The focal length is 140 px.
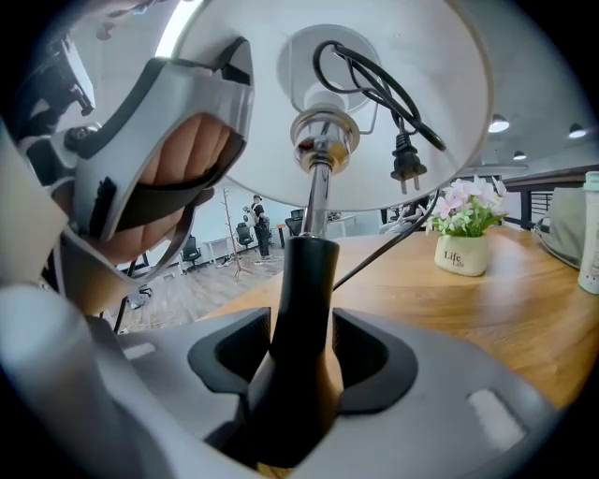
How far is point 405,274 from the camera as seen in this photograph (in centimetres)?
26.3

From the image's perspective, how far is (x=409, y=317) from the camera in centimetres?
15.3

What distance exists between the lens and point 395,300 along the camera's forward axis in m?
0.197

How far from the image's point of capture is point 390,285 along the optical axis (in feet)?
0.790

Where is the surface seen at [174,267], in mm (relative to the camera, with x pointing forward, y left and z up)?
(972, 1081, -239)

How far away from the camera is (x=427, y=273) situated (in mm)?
236

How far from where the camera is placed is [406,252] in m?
0.376

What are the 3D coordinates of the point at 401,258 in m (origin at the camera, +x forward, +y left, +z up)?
(0.343, -0.283, -0.054)

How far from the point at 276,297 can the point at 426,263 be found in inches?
14.41

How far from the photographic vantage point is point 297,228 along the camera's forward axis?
2.257 m

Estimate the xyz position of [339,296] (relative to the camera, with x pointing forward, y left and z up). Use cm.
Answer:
(25.4, -7.4, -10.8)

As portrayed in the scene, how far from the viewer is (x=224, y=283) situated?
2.292 m

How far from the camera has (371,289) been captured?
0.249m
